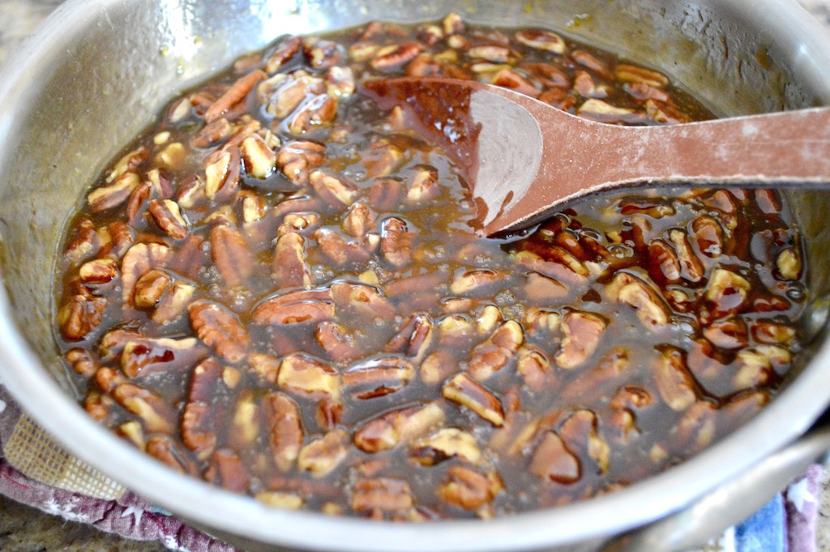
From the viewpoint of this photo, point column 405, row 357 is 34.4 centimeters away.
The chopped pecan located at column 398, row 427 sits 32.4 centimeters from the camera.
From the lens, point column 14, row 363 is about 29.9 centimeters away.
The camera's distance to point column 271, row 307 comes out to 35.3 centimeters.
Relative to the camera, point column 439, row 313 sits at a depth of 35.6 centimeters.
